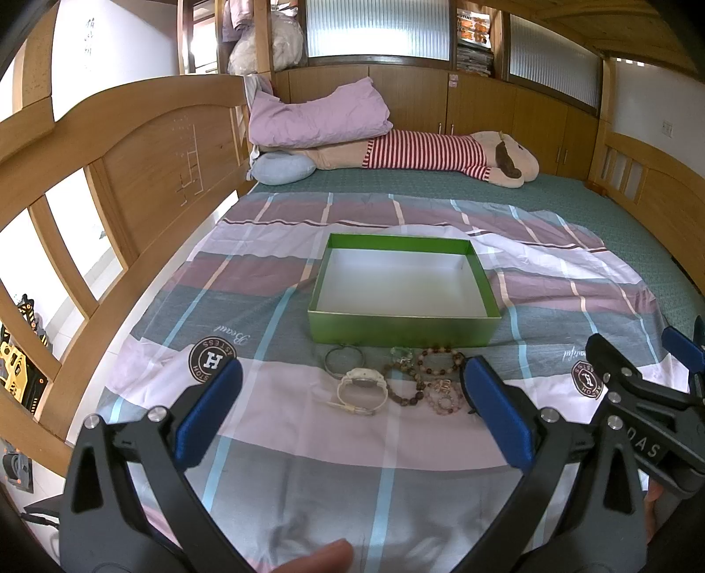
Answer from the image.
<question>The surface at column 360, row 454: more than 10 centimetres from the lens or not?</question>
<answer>yes</answer>
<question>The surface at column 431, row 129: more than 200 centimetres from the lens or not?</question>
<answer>no</answer>
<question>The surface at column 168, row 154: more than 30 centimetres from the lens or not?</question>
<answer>yes</answer>
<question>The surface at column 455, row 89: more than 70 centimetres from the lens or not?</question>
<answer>yes</answer>
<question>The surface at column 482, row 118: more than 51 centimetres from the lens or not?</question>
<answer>yes</answer>
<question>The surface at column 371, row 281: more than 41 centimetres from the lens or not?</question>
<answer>yes</answer>
